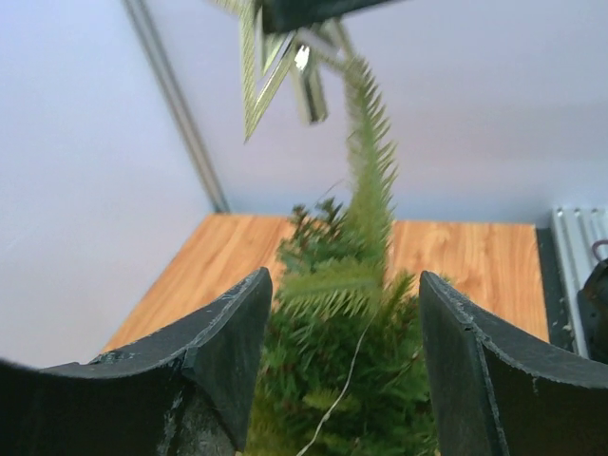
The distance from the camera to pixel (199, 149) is 36.3 inches.
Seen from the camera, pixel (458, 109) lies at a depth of 27.2 inches.
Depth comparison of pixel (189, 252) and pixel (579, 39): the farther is pixel (189, 252).
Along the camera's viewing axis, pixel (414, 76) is 26.8 inches out.
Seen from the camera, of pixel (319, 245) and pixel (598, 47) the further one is pixel (598, 47).
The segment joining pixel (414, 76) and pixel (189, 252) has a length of 22.3 inches.
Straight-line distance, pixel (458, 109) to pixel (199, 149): 21.5 inches.
